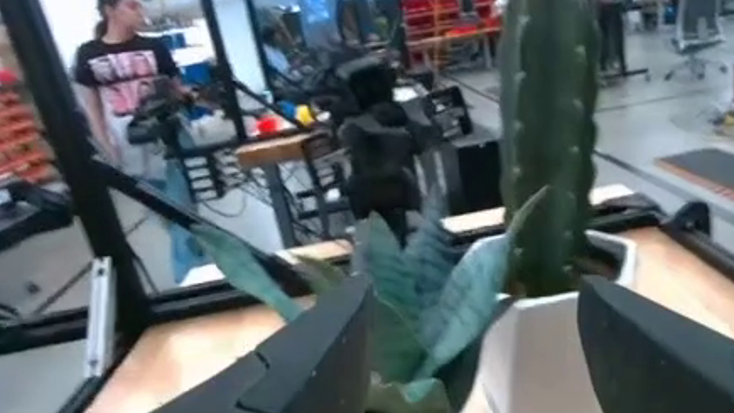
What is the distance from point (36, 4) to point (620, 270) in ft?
2.135

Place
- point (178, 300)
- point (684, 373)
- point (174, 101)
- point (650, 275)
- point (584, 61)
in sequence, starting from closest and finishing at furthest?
1. point (684, 373)
2. point (584, 61)
3. point (650, 275)
4. point (178, 300)
5. point (174, 101)

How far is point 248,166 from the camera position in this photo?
1986mm

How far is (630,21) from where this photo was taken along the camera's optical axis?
4.481m

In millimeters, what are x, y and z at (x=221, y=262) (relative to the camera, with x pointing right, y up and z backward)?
(-75, -29, -300)

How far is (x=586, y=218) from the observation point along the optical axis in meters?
0.378

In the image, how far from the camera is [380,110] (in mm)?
572

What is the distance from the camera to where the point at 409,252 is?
31.9cm

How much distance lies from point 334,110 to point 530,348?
13.35 inches

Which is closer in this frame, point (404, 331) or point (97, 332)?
point (404, 331)

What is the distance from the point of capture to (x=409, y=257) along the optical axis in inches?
12.20

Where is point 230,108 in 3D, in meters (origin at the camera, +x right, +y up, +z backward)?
(-0.479, 0.349, -2.022)

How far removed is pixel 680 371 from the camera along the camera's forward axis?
2.69 inches

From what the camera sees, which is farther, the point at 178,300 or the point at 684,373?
the point at 178,300

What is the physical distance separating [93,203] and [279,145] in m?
1.289

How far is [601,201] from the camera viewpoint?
2.639 ft

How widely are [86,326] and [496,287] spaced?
26.11 inches
